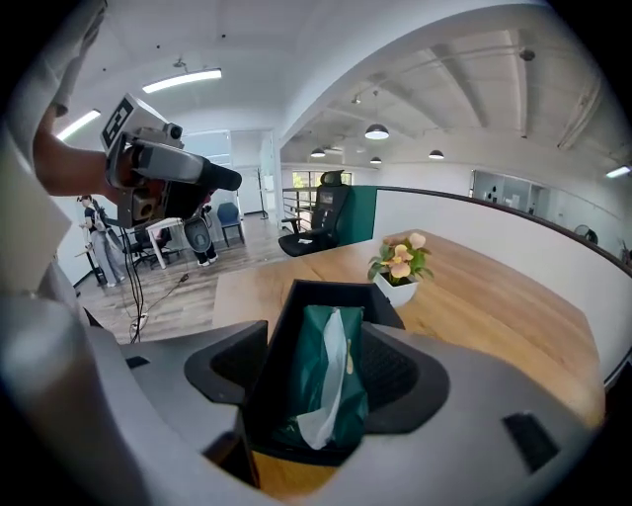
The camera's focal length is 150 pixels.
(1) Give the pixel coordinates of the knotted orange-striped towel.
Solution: not in this picture
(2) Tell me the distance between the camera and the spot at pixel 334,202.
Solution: 58.6 inches
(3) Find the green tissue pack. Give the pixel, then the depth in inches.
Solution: 307,365, 4.9 inches
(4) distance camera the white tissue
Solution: 4.1 inches
